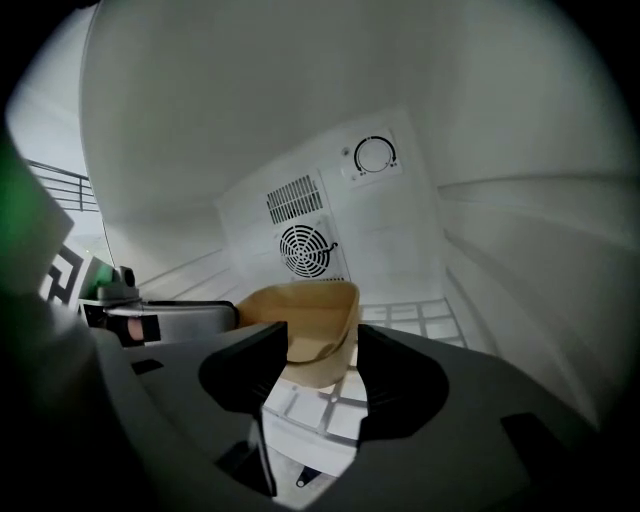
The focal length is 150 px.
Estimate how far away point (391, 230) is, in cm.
16.4
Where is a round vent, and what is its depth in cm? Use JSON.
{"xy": [305, 249], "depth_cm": 20.2}
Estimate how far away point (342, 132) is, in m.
0.146
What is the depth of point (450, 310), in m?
0.128
